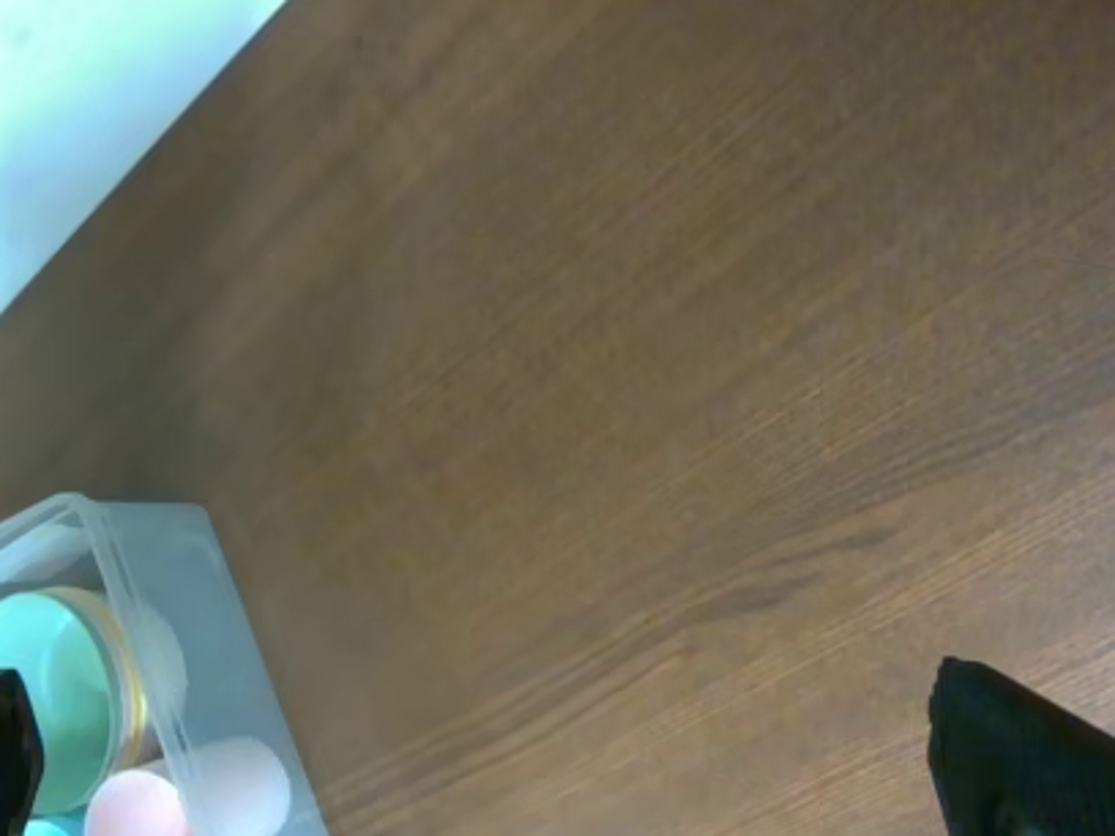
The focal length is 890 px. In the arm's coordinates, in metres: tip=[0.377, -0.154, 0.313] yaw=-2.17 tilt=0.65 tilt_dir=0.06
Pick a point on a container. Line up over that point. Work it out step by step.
Container: at (132, 550)
Going straight down, the gripper lands at: (780, 524)
Error right in the picture ≈ -0.306 m
Error up in the picture ≈ -0.020 m
Picture right, in the arm's axes = (cos(yaw), sin(yaw)) = (cos(-2.17), sin(-2.17)) = (-0.564, -0.826)
Picture up, in the arm's axes = (-sin(yaw), cos(yaw)) = (0.826, -0.564)
Move = error right × picture right + error up × picture up = -0.306 × (-0.564, -0.826) + (-0.020) × (0.826, -0.564) = (0.156, 0.264) m
Goal = tip + move = (0.377, -0.154) + (0.156, 0.264) = (0.533, 0.110) m
Distance to move = √(0.156² + 0.264²) = 0.307 m
Lined up before moving (within 0.02 m)? 0.307 ≥ 0.02, so no
